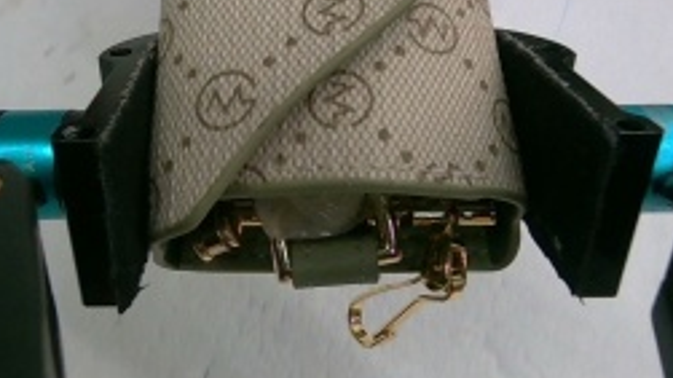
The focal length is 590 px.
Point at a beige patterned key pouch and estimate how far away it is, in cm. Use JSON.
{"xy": [333, 130], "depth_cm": 8.9}
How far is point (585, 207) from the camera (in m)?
0.082
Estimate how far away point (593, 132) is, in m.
0.080
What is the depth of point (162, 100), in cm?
9.7
